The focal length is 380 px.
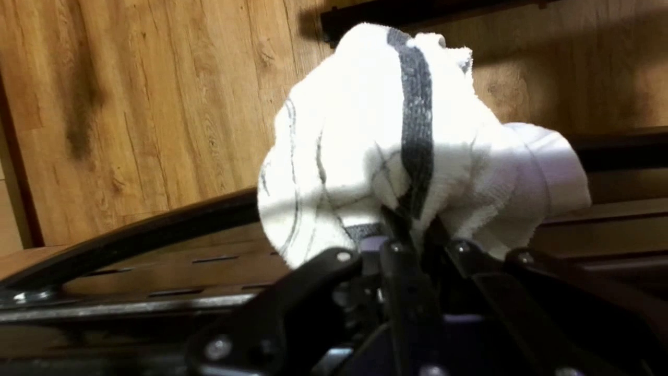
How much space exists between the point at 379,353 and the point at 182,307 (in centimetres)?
17.2

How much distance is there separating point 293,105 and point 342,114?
0.024m

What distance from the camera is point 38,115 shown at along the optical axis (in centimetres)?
122.8

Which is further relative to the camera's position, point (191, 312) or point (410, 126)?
point (191, 312)

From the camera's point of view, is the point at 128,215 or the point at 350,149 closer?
the point at 350,149

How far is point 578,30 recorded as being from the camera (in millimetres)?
933

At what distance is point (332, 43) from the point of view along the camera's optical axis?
100.6cm

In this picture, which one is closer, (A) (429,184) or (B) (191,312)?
(A) (429,184)

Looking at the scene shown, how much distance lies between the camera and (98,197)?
1.238m

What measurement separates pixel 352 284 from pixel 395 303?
28mm

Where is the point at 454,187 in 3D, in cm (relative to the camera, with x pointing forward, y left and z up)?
(14.9, -4.6, 0.1)

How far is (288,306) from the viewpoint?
0.319 feet

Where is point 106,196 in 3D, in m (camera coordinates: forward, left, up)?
(1.231, 0.739, -0.026)

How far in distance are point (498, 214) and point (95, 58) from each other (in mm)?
1344

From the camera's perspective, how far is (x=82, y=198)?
1248 mm

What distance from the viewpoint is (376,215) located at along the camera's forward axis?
15.5 centimetres

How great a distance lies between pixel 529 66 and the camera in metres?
0.964

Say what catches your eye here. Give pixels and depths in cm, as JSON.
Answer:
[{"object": "bunched white towel", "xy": [366, 135], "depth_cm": 15.2}, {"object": "oven handle", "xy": [156, 227], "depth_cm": 25.4}]
